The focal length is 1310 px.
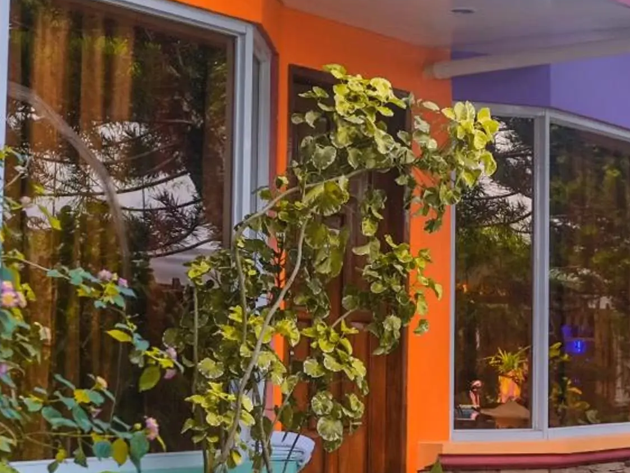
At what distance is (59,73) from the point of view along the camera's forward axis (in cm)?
518

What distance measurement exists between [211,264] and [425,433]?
242 cm

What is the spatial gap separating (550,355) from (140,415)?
307 centimetres

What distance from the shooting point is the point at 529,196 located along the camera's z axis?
7577 millimetres

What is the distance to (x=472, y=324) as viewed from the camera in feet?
24.4

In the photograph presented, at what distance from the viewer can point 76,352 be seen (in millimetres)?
5114

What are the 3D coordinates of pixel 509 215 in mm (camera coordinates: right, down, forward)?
(1132, -125, 7558)

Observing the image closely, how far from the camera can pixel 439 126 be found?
7456 mm

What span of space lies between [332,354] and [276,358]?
241 millimetres

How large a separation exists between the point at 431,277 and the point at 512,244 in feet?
1.92

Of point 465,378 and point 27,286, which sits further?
point 465,378

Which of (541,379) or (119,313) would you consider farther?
(541,379)

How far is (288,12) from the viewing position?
6.70m

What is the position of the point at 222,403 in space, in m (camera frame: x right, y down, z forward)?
(-0.34, 0.63, 5.06)

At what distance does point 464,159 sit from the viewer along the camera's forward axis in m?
4.96

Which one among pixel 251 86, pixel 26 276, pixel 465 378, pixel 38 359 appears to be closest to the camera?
pixel 38 359

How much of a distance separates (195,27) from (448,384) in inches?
105

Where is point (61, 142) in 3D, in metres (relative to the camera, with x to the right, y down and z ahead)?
(-0.96, -0.36, 5.20)

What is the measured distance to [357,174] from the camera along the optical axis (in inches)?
204

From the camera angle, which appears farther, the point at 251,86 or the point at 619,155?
the point at 619,155

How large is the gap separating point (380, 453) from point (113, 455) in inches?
143

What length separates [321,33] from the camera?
685 centimetres

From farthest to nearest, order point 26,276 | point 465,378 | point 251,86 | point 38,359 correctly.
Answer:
point 465,378
point 251,86
point 26,276
point 38,359
